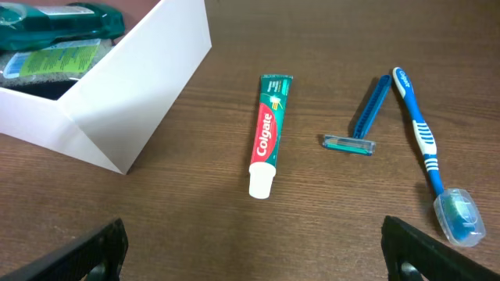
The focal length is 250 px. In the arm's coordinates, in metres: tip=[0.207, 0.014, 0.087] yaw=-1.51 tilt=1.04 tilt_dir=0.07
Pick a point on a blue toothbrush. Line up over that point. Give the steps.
Blue toothbrush: at (457, 213)
Where the gripper would land: (250, 271)
Offset right in the image: about 0.142 m
Offset up in the image: about 0.032 m
Image right, in the arm's axes = (cos(yaw), sin(yaw)) = (cos(-1.51), sin(-1.51)) = (0.061, -0.998)
Image up, in the arm's axes = (-sin(yaw), cos(yaw)) = (0.998, 0.061)
Move = offset right * image right + offset up * image up = 0.142 * (0.061, -0.998) + 0.032 * (0.998, 0.061) = (0.041, -0.140) m
Target = tip + move = (0.207, 0.014) + (0.041, -0.140) = (0.248, -0.126) m
Distance to move = sqrt(0.041^2 + (-0.140)^2) = 0.146 m
Already lined up (within 0.02 m)? 0.146 >= 0.02, so no
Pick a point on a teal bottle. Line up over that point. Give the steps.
Teal bottle: at (37, 26)
Where the gripper would land: (250, 271)
Offset right in the image: about -0.197 m
Offset up in the image: about 0.190 m
Image right, in the arm's axes = (cos(yaw), sin(yaw)) = (cos(-1.51), sin(-1.51)) = (0.061, -0.998)
Image up, in the arm's axes = (-sin(yaw), cos(yaw)) = (0.998, 0.061)
Move = offset right * image right + offset up * image up = -0.197 * (0.061, -0.998) + 0.190 * (0.998, 0.061) = (0.178, 0.208) m
Target = tip + move = (0.207, 0.014) + (0.178, 0.208) = (0.385, 0.222) m
Distance to move = sqrt(0.178^2 + 0.208^2) = 0.274 m
Already lined up (within 0.02 m)? 0.274 >= 0.02, so no
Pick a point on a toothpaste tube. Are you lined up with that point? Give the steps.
Toothpaste tube: at (275, 82)
Where the gripper would land: (250, 271)
Offset right in the image: about 0.025 m
Offset up in the image: about 0.172 m
Image right, in the arm's axes = (cos(yaw), sin(yaw)) = (cos(-1.51), sin(-1.51)) = (0.061, -0.998)
Image up, in the arm's axes = (-sin(yaw), cos(yaw)) = (0.998, 0.061)
Move = offset right * image right + offset up * image up = 0.025 * (0.061, -0.998) + 0.172 * (0.998, 0.061) = (0.173, -0.014) m
Target = tip + move = (0.207, 0.014) + (0.173, -0.014) = (0.380, 0.000) m
Distance to move = sqrt(0.173^2 + (-0.014)^2) = 0.174 m
Lined up (within 0.02 m)? 0.174 >= 0.02, so no
